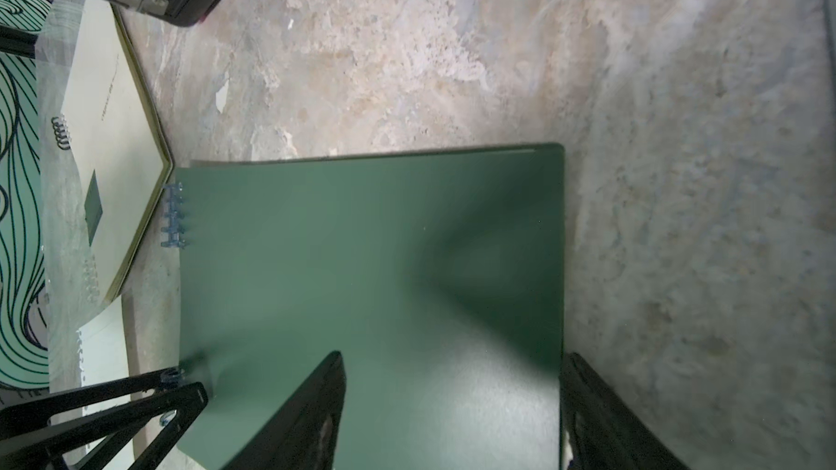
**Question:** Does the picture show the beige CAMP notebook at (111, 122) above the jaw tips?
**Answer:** yes

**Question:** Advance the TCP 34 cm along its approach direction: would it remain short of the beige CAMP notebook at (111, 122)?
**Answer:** no

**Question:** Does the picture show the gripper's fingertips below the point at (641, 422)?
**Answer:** no

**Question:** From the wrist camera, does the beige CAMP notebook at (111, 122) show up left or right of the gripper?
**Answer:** left

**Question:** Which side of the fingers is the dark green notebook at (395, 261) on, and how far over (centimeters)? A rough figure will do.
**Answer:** left: 2 cm

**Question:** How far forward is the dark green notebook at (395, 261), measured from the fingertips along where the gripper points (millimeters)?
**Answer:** 37 mm

